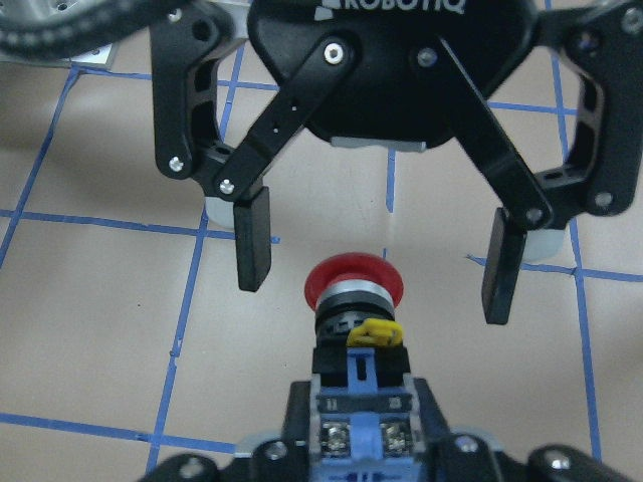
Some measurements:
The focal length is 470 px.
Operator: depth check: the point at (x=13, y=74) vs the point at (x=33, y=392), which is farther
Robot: point at (x=13, y=74)
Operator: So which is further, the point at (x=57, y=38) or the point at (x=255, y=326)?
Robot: point at (x=255, y=326)
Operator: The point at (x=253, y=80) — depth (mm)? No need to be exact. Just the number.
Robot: 694
